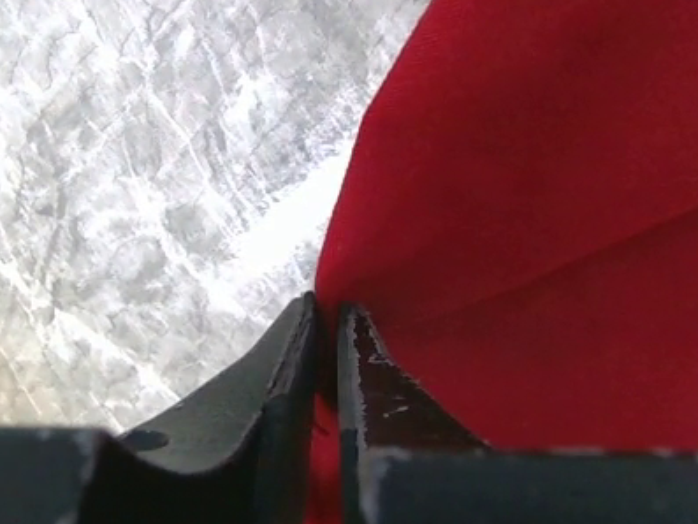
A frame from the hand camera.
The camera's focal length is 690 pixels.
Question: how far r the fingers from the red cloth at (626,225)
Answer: 64mm.

